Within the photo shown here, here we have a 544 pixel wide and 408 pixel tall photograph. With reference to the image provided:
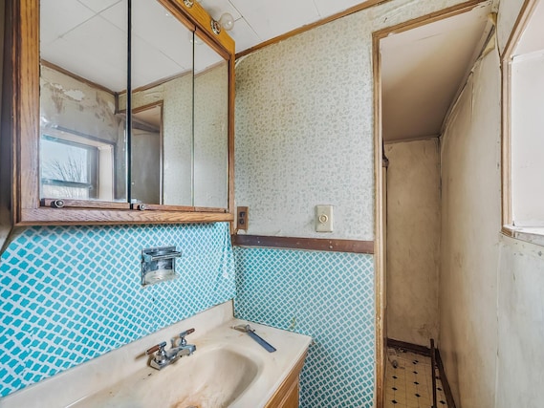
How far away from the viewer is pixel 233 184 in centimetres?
114

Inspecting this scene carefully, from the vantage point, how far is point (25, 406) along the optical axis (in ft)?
1.87

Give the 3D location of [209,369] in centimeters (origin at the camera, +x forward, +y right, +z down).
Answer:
(94, -25, 66)

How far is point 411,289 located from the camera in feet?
7.79

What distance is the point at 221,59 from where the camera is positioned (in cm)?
111

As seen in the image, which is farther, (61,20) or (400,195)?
(400,195)

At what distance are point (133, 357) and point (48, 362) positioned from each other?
241 mm

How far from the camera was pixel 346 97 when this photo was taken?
1.01m

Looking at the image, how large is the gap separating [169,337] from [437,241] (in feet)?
7.87

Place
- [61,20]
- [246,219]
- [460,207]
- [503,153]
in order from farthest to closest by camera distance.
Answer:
[460,207], [246,219], [503,153], [61,20]

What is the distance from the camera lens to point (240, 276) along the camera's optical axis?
1.23 metres

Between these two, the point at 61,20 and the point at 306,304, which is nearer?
the point at 61,20

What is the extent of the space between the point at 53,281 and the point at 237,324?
779 millimetres

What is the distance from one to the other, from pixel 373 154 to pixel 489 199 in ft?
1.53

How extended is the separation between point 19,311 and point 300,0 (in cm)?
136

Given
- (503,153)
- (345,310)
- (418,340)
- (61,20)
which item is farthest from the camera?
(418,340)

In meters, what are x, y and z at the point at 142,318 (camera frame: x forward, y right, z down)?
(0.83, -0.46, 0.41)

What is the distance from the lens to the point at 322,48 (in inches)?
41.9

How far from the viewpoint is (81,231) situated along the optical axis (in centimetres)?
68

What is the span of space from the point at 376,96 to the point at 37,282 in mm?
1264

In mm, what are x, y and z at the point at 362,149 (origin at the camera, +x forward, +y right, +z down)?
(979, 370, -224)

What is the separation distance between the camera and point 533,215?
702mm

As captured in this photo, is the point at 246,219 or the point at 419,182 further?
the point at 419,182
